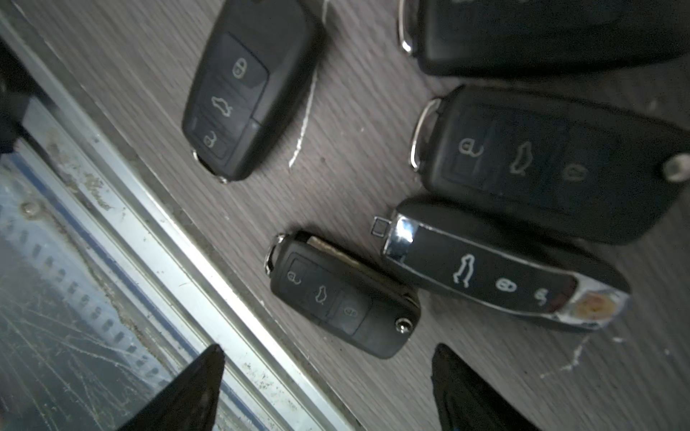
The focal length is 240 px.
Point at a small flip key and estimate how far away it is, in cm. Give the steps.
Pixel: (344, 295)
Endpoints: (269, 251), (411, 335)
Apparent size = √((411 - 269)² + (335 - 251)²) = 165 px
Real size ≈ 6.7 cm
Distance from the camera = focal length × real size / apparent size = 240 × 6.7 / 165 = 9.7 cm
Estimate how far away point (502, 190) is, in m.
0.07
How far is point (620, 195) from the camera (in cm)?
6.1
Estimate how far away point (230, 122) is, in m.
0.09
